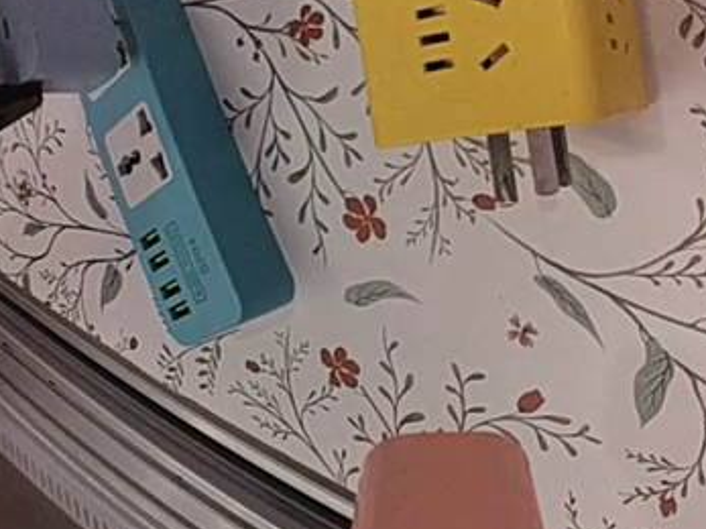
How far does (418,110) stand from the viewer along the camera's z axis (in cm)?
16.2

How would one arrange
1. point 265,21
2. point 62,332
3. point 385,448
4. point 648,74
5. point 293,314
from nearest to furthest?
point 385,448 < point 648,74 < point 265,21 < point 293,314 < point 62,332

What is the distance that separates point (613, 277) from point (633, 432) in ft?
0.175

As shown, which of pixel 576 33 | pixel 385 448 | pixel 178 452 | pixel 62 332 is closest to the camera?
pixel 385 448

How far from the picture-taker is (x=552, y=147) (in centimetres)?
16.7

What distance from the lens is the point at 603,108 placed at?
140mm

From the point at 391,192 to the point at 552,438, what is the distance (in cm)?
10.3

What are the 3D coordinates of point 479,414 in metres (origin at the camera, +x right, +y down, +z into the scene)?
(0.045, 0.054, 0.244)

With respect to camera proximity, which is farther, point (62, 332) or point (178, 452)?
point (62, 332)

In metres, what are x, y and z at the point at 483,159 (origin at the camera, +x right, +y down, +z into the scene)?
(0.042, -0.034, 0.219)

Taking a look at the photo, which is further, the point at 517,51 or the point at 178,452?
the point at 178,452

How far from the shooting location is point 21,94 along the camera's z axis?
0.688 feet

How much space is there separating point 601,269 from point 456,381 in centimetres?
7.0

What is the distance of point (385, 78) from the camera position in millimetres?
164

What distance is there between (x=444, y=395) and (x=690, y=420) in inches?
3.52

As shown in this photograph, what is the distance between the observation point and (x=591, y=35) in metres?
0.137

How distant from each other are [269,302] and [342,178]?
2.21 inches

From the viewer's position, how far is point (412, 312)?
0.817 feet

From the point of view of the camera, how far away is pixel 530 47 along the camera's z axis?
0.465 feet

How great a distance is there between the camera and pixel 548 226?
21.1 centimetres

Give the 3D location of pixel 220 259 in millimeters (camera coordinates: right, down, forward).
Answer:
(-49, -2, 257)
